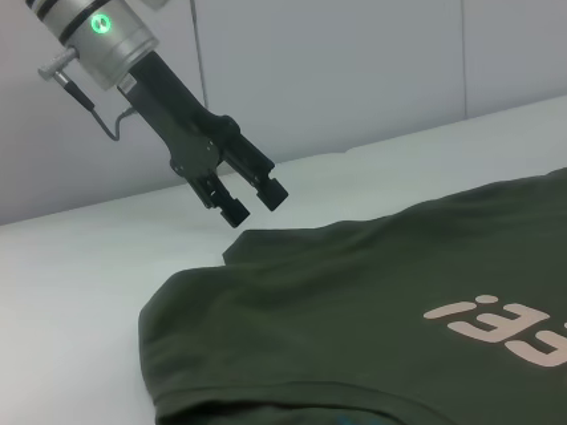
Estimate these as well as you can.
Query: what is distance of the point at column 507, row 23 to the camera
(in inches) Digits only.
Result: 44
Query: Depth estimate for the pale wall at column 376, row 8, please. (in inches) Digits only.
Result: 40
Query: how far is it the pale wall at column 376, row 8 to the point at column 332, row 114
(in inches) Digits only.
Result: 6
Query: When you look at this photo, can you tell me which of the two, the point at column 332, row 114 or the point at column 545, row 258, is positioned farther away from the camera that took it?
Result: point at column 332, row 114
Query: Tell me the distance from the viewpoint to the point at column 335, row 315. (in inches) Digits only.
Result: 20
